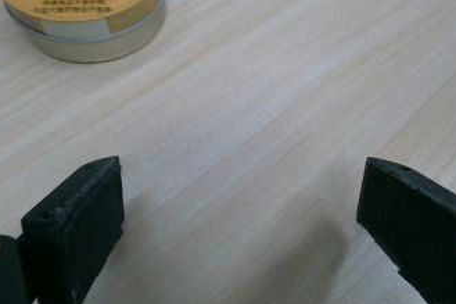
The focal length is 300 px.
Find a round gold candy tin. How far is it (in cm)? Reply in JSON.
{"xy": [86, 25], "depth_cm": 11.7}
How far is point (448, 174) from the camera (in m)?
0.12
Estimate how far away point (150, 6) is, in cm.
12.8
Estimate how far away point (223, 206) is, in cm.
11.1
